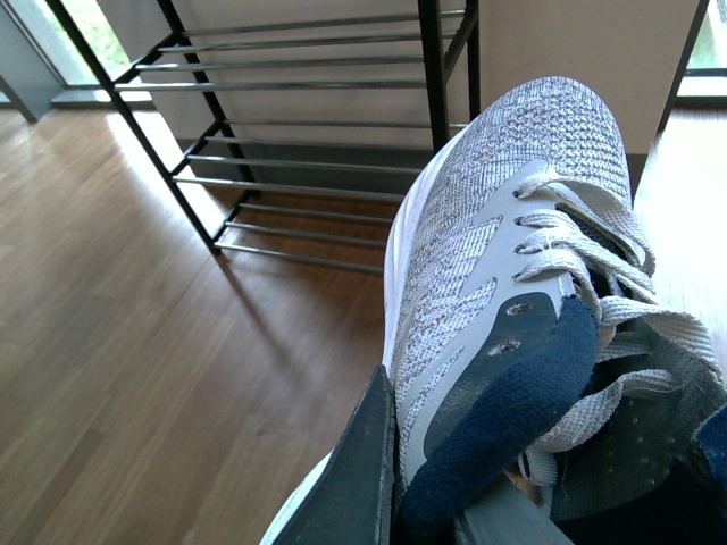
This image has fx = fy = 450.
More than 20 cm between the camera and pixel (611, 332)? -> no
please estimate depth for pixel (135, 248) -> Approximately 107.8 cm.
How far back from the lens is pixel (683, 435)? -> About 9.4 cm from the camera.
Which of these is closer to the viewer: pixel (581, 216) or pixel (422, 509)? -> It looks like pixel (422, 509) is nearer.
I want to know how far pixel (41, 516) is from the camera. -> Roughly 70.4 cm from the viewpoint.
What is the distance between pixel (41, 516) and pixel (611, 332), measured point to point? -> They're about 90.1 cm apart.
